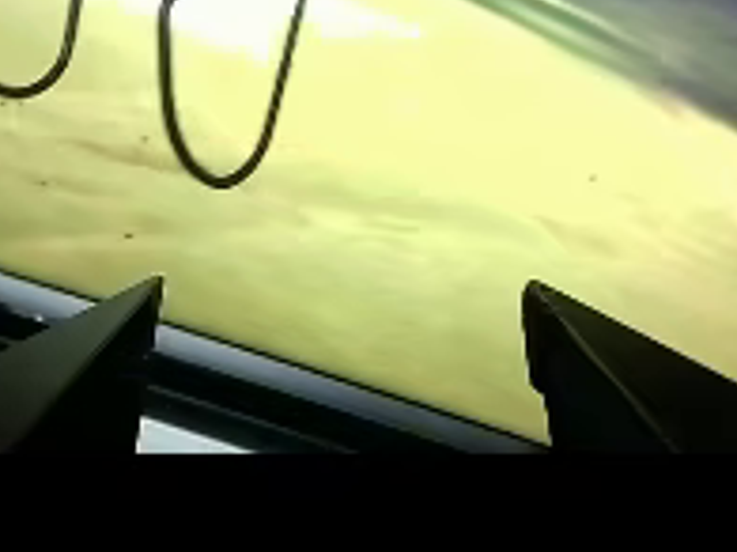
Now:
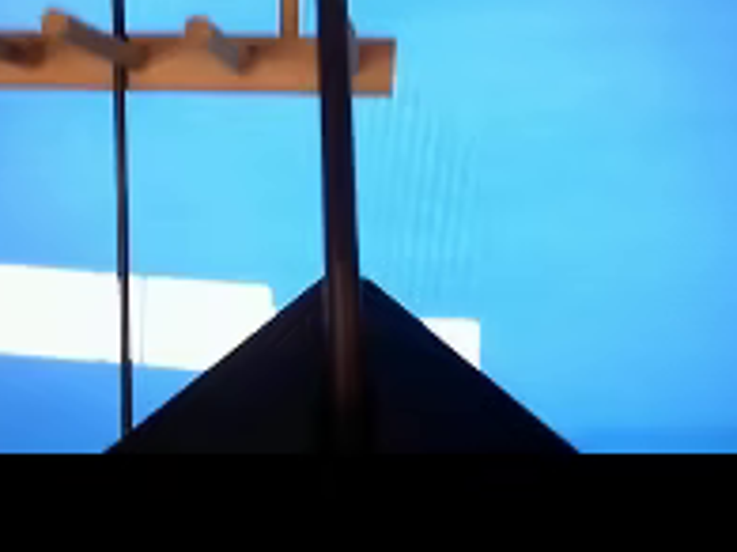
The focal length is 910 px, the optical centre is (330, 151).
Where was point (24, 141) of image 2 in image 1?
out of view
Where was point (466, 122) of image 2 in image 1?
out of view
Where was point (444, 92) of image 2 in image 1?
out of view
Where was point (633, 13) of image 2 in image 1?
out of view
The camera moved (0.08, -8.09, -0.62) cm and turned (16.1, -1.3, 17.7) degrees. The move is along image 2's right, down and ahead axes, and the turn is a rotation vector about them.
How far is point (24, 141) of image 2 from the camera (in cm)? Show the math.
Same point in image 1: out of view, so can't triangulate
Depth ≈ 35.2 cm
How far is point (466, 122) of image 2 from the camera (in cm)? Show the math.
Same point in image 1: out of view, so can't triangulate
Depth ≈ 33.9 cm
